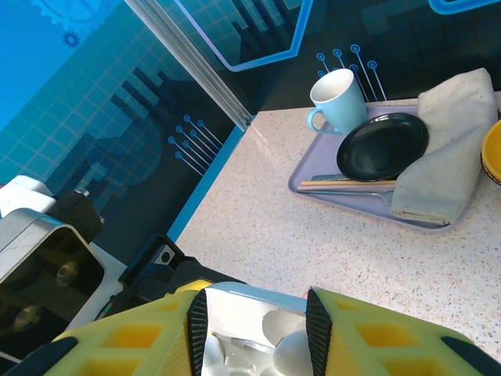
Q: For the cloth at (458, 111), the stationary target, which direction must the lilac tray at (318, 160) be moved horizontally in the image?
A: right
Q: In which horizontal direction must the black plate at (390, 141) be translated to be centred in the frame?
A: left
Q: Would the pale blue mug at (337, 97) be narrow enough for fingers opened to 0.19 m?
A: yes
Q: Down or up in the picture: which way must the pale blue mug at (337, 97) go to end up at the lilac tray at (318, 160)?
A: down
Q: which way would the pale blue mug at (337, 97) have to go, left or right, to be in the middle of the frame horizontally?
A: left
